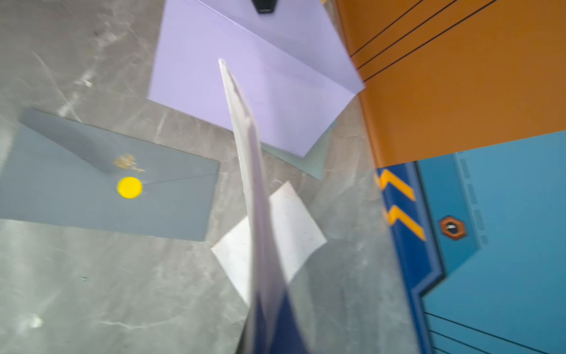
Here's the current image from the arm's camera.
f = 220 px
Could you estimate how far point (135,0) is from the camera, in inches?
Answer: 11.8 in
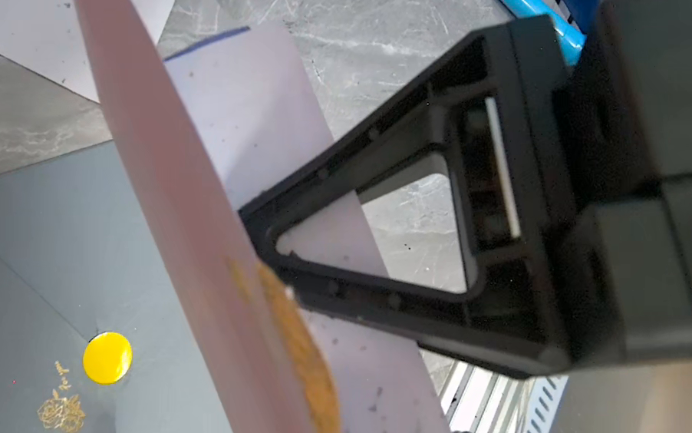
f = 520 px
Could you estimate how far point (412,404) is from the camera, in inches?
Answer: 4.5 in
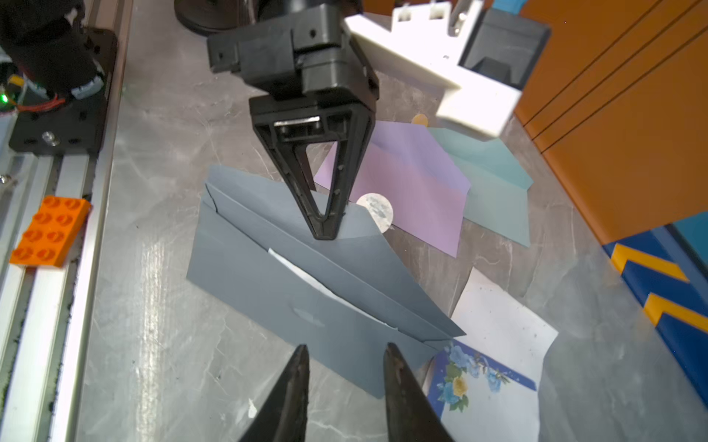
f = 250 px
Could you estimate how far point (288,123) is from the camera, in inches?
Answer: 5.6 in
